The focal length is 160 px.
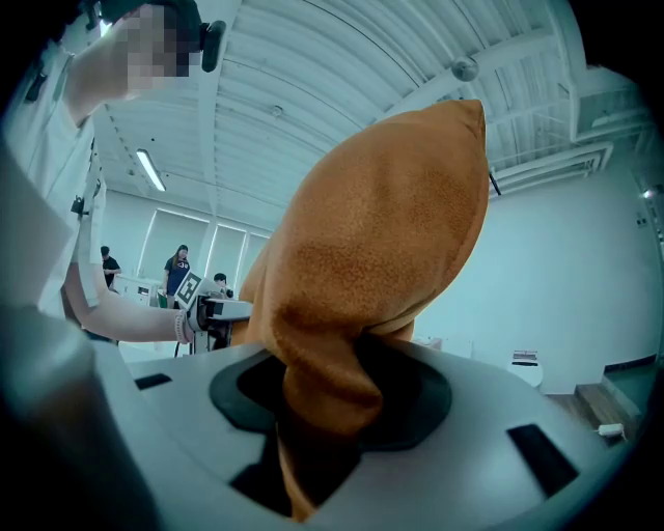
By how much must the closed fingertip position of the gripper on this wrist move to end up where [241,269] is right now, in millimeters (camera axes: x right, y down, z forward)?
(-2325, 225, 3592)

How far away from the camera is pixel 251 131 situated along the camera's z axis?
4.822 ft

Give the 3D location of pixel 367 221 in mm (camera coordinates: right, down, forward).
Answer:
(18, -19, 77)

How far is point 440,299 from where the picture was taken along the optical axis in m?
1.897

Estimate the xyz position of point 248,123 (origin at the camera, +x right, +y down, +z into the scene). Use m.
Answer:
(-0.978, -1.580, 1.365)

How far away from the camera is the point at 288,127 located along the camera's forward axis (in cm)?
144.3

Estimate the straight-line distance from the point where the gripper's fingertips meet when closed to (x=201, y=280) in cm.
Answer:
24.8

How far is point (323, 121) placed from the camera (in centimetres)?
137.3

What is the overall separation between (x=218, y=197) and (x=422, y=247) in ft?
13.182

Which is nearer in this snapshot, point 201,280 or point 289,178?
point 201,280

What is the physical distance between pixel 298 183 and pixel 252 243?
92.78 inches

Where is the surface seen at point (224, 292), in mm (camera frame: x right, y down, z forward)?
(-210, 68, 268)

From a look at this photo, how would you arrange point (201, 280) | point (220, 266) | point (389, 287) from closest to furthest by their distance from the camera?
point (389, 287) < point (201, 280) < point (220, 266)

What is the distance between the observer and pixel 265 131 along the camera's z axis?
1.486m

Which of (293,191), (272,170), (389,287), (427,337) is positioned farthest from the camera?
(293,191)

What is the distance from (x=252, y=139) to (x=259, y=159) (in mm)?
354

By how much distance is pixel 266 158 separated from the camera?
1924 mm

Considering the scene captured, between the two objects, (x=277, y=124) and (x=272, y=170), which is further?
(x=272, y=170)

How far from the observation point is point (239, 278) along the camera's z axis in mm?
3645

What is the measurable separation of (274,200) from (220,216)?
5.453 ft

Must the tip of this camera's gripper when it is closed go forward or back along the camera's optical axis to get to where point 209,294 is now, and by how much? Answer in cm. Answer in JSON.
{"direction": "forward", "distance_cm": 12.3}

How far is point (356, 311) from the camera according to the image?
0.075 meters

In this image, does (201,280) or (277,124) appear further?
(277,124)

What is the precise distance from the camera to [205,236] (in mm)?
3301

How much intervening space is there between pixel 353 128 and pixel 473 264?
2216 mm

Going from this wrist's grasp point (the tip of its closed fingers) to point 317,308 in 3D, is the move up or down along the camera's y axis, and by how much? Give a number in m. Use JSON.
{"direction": "up", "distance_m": 0.028}

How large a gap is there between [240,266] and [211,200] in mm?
1739
